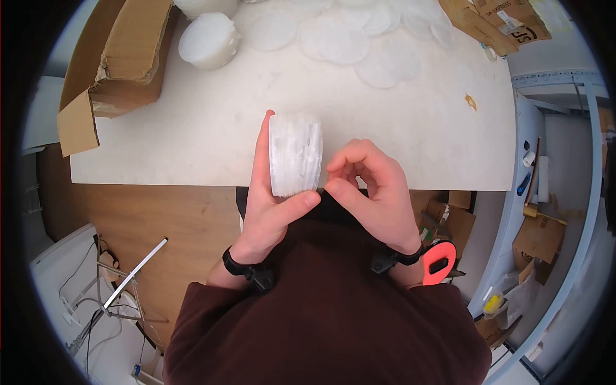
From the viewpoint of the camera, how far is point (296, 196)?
19.4 cm

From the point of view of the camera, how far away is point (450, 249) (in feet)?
2.500

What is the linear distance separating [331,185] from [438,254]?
84.2 centimetres

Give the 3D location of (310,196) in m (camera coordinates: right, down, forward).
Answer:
(-0.010, 0.009, 0.191)

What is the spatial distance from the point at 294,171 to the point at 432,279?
0.938m

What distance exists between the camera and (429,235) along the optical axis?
3.547ft

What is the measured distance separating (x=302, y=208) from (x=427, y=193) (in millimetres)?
1222

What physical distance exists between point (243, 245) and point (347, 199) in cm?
15.2

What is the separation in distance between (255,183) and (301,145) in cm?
8.4

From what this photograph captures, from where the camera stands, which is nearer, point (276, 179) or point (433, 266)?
point (276, 179)

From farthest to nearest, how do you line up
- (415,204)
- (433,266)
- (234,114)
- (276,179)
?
(415,204) → (433,266) → (234,114) → (276,179)

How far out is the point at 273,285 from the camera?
259 millimetres

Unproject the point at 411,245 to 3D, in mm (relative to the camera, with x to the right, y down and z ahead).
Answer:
(114, 73, 224)

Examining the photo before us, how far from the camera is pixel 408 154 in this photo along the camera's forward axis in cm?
32.4

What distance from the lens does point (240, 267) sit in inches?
10.61

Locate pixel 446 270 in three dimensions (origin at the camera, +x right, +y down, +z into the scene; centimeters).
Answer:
(62.7, 41.6, 77.4)

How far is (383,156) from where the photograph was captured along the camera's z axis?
0.606ft

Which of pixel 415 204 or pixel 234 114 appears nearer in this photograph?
pixel 234 114

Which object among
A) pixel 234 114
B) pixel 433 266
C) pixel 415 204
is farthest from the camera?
pixel 415 204

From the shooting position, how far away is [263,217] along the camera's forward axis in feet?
0.694

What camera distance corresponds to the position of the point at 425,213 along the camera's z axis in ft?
3.857

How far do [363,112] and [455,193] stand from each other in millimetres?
1008

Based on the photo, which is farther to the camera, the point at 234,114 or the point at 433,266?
the point at 433,266
